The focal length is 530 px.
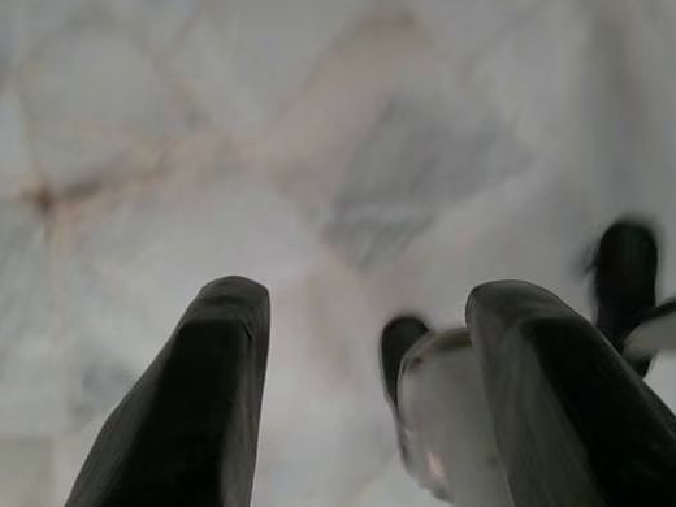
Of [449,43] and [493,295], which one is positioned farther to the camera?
[449,43]

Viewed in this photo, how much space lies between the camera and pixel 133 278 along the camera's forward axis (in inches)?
26.02

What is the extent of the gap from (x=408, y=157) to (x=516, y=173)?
0.421ft

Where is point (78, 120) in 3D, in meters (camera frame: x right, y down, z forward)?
(-0.314, -0.161, 0.641)

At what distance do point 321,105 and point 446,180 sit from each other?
171 mm

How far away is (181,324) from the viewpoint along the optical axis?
75 mm

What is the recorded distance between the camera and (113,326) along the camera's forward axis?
2.193ft

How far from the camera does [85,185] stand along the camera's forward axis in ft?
2.130

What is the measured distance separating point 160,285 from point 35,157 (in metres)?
0.217

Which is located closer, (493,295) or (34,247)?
(493,295)

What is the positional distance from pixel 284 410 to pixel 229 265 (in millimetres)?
195

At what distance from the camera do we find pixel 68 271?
0.664 metres

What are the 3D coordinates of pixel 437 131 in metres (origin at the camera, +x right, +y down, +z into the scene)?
(0.117, -0.143, 0.625)

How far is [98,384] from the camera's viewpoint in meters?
0.670

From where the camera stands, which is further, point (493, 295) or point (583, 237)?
point (583, 237)

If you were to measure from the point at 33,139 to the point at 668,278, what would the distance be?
30.98 inches

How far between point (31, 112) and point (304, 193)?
13.65 inches

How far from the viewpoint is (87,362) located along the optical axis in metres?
0.669

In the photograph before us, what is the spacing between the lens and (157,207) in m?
0.649

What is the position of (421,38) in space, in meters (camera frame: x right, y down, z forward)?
(0.096, -0.248, 0.614)

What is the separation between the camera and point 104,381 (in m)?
0.671
